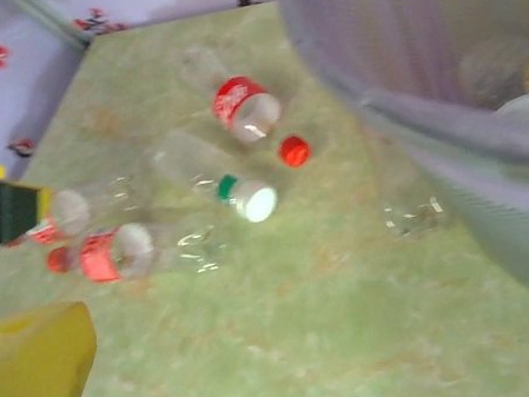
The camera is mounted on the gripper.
Operator: Compared with 0.6 inches, is the red cap near (293, 149) wider?
Robot: yes
Operator: Using the wrist camera's axes, express the position of the red cap near (293, 149) relative to the red label near (239, 90) as left/right, up/down and forward/back distances.
Robot: right 2.4 inches, then down 2.5 inches, then back 1.8 inches
